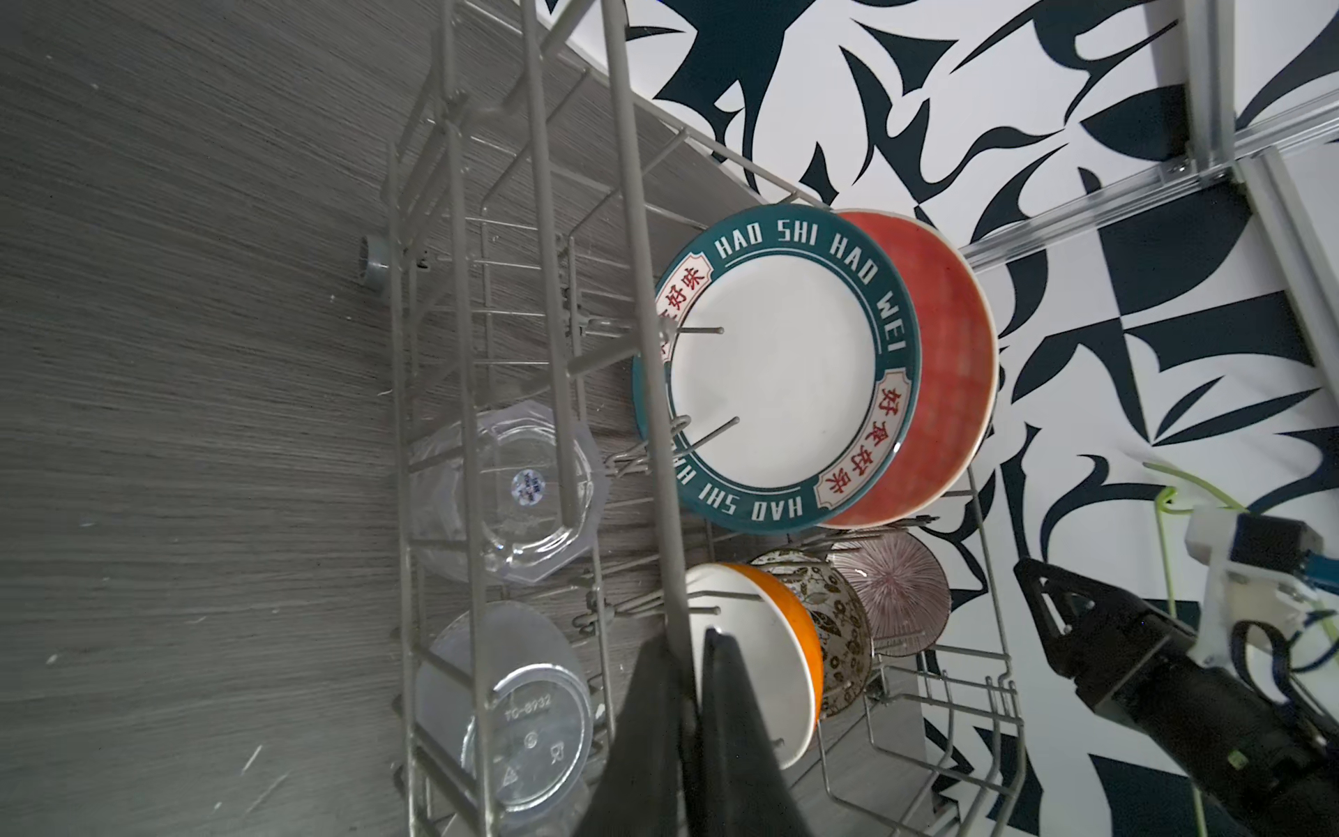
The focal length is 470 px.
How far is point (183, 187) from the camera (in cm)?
22.8
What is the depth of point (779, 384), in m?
0.328
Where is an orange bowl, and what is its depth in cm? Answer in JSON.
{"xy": [959, 350], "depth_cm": 28.9}
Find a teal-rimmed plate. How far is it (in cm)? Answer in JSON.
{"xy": [811, 367], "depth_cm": 31.9}
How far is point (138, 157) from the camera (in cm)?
21.9
